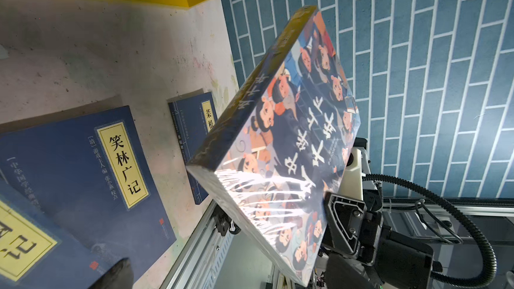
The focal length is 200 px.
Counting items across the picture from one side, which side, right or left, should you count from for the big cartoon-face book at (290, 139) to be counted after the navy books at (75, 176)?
Left

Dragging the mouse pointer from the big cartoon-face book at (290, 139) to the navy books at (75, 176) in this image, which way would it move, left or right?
Left

